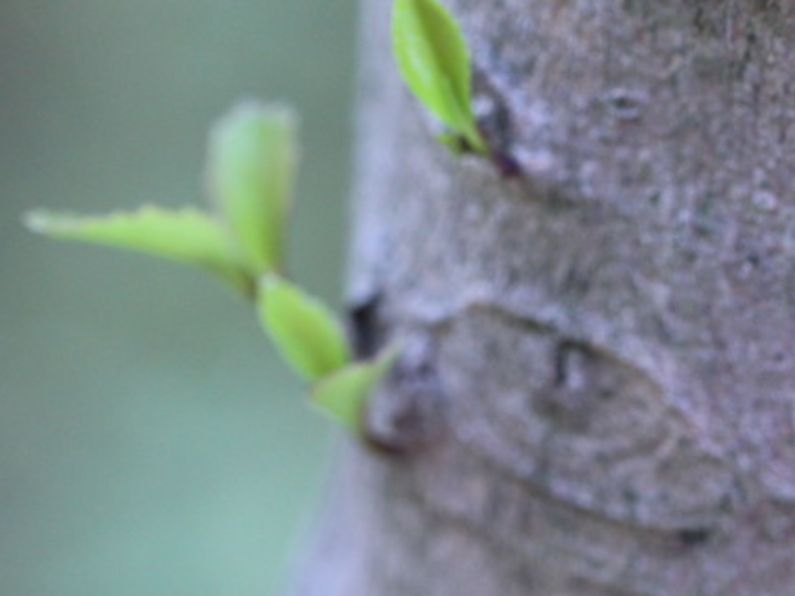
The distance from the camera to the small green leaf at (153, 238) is 21.3 cm.
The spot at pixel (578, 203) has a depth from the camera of 20.4 cm.
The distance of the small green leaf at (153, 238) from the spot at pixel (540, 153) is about 4.4 cm.
